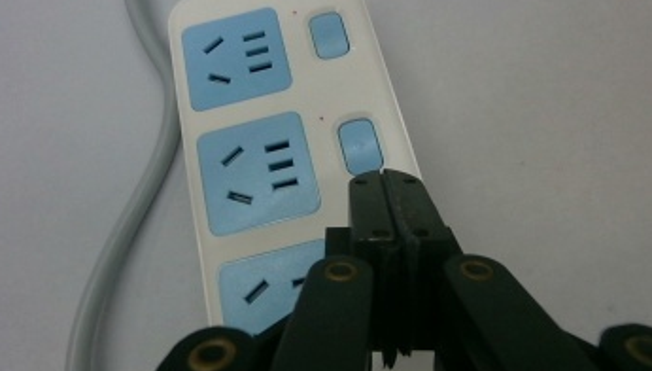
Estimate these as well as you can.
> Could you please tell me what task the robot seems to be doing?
The gripper seems to be reaching to press a switch on a power strip.
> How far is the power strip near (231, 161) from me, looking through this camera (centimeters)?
Its depth is about 13.0 centimeters.
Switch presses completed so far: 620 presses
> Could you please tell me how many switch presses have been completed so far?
620 presses
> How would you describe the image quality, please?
Slightly soft and low-resolution, with dull lighting.
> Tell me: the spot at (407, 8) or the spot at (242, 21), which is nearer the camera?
The nearer one is the spot at (242, 21).
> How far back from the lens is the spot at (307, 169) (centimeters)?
It's about 12.7 centimeters away.
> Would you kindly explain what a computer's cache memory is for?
Cache memory keeps frequently used data close to the processor so it can be accessed quickly.
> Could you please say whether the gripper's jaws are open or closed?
The gripper's jaws are closed together.
